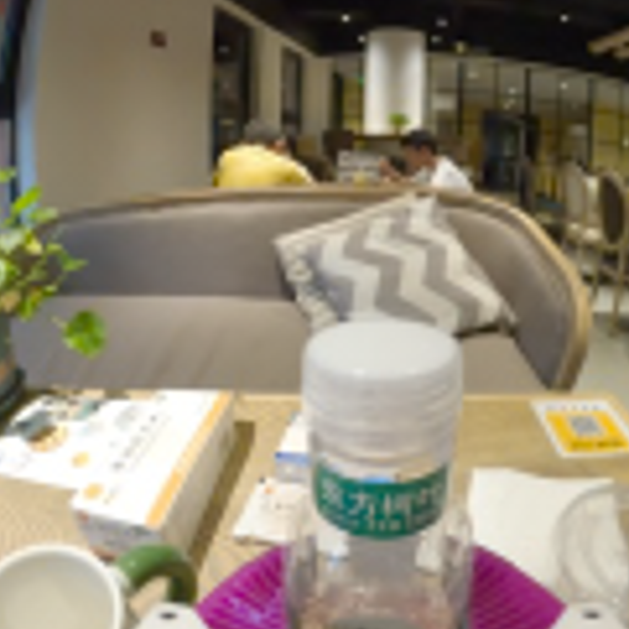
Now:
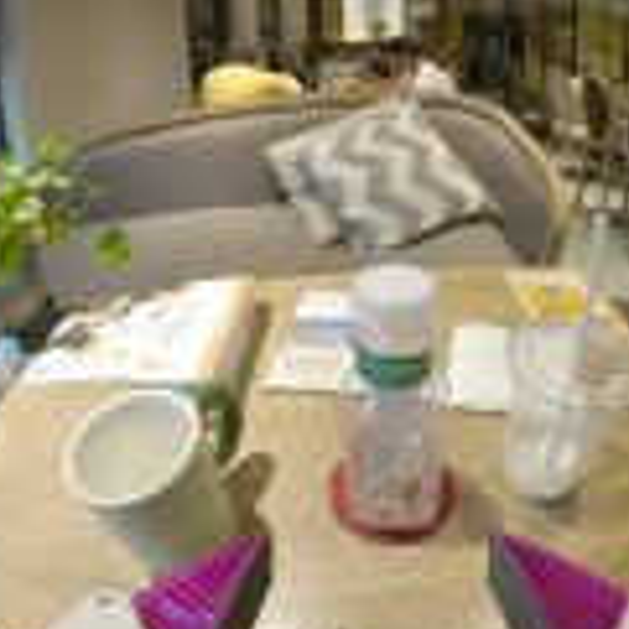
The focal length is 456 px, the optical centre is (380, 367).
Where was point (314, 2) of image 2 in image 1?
[337, 90]
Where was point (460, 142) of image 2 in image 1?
[476, 245]
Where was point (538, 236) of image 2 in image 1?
[557, 349]
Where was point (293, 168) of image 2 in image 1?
[301, 263]
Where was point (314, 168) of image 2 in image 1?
[323, 265]
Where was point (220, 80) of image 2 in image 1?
[237, 160]
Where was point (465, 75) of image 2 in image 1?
[480, 174]
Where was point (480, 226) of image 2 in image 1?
[495, 337]
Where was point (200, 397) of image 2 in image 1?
[133, 568]
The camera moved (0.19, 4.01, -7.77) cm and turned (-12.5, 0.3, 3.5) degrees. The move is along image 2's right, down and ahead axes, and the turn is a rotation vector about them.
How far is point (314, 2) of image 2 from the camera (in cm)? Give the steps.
Same point in image 1: (337, 90)
Lens distortion: too large to triangulate
Depth ≈ 446.5 cm
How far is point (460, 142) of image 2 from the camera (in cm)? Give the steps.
Same point in image 1: (476, 245)
Lens distortion: too large to triangulate
Depth ≈ 117.7 cm
